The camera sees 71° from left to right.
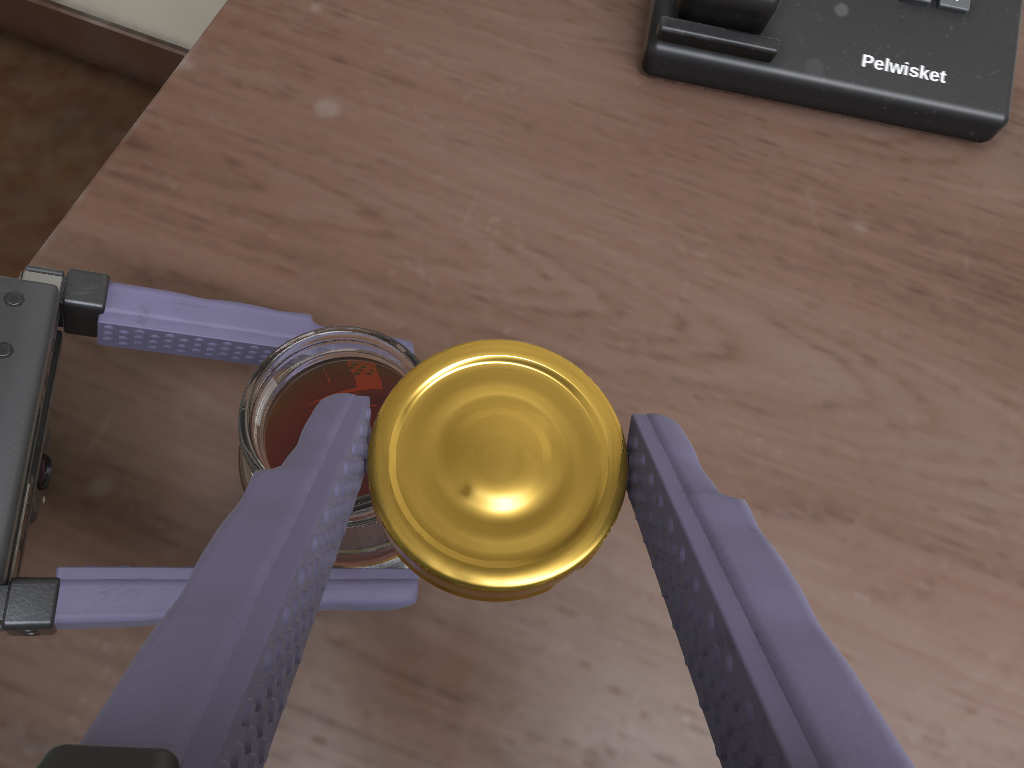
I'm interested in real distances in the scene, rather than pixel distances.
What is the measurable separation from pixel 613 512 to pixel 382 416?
5.4 centimetres

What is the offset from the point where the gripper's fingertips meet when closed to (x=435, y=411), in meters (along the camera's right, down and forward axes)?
(-0.014, -0.006, -0.006)

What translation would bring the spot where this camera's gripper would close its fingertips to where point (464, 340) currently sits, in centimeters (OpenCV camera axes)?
(-1.8, -3.1, 14.6)

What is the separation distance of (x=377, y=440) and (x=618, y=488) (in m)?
0.05

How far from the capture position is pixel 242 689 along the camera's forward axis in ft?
0.27

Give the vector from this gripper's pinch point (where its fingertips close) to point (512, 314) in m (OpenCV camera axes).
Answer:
(0.003, -0.043, 0.153)

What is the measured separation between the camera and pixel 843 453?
0.31 metres

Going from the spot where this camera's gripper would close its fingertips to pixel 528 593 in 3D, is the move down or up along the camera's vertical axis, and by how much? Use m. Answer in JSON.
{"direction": "down", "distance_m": 0.033}

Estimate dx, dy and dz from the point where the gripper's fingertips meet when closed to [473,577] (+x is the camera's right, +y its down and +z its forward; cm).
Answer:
(-0.5, 2.7, -2.0)

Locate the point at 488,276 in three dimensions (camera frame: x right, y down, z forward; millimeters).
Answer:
(-11, -49, 327)

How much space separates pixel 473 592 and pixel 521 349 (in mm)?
55

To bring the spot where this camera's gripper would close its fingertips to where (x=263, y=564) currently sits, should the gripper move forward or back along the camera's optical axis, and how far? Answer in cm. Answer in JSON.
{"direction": "back", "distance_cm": 6.7}

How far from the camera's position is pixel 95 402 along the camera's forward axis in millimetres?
290

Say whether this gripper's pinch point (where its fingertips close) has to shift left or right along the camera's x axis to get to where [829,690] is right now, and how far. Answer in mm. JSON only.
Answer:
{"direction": "right", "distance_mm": 41}

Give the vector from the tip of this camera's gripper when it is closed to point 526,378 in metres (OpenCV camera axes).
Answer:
(0.006, -0.014, -0.001)

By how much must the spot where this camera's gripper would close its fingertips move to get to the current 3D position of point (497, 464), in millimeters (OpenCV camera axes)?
(0, 5, -10)

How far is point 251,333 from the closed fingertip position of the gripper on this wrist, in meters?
0.11

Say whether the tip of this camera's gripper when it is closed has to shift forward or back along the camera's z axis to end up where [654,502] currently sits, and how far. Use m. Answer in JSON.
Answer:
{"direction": "back", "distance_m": 0.029}

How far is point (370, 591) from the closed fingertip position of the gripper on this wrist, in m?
0.09

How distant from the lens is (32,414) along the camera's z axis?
0.618ft
